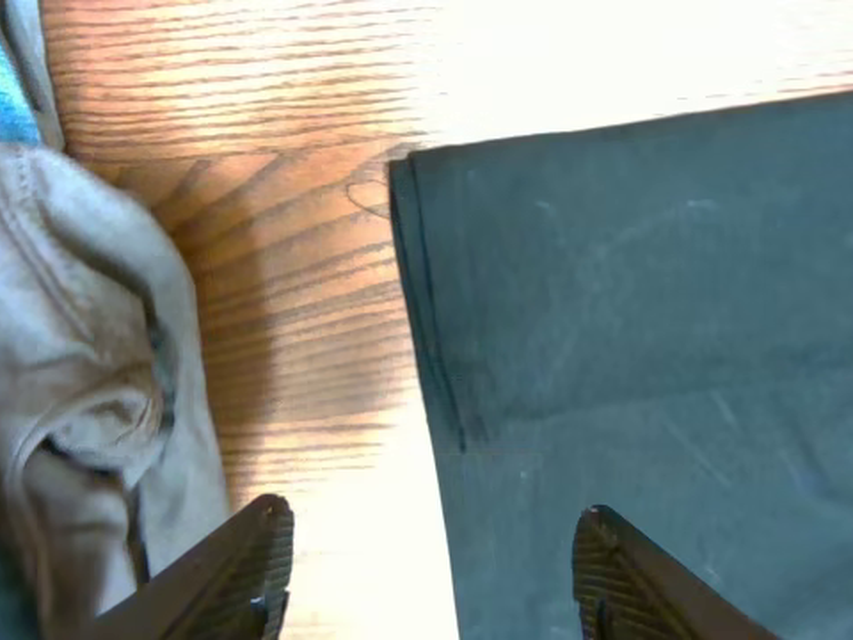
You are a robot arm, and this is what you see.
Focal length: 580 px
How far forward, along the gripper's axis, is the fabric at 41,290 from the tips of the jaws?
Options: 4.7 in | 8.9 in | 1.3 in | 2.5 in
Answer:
2.5 in
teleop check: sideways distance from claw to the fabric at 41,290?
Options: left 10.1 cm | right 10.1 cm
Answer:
left 10.1 cm
